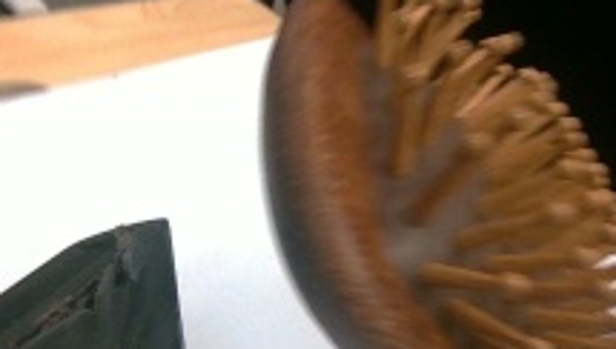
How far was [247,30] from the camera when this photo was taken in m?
0.545

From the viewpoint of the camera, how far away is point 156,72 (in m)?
0.439

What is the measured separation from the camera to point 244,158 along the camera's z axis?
0.397 metres

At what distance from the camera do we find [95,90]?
0.410m

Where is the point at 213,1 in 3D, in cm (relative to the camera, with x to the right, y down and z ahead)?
(-7.6, -14.7, 56.7)

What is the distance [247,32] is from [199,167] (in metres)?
0.196

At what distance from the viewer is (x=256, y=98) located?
1.467 feet

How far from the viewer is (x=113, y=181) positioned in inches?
14.04

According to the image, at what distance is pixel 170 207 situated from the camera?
0.353 m

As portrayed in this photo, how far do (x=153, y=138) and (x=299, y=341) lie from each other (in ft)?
0.516

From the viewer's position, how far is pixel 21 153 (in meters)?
0.356

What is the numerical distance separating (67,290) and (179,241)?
266mm

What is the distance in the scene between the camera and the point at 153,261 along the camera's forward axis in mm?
88

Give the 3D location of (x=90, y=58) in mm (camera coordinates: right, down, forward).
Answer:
(-144, -77, 464)

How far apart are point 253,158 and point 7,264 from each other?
14.8cm

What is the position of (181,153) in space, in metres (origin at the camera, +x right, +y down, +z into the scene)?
(-0.071, -0.012, 0.387)
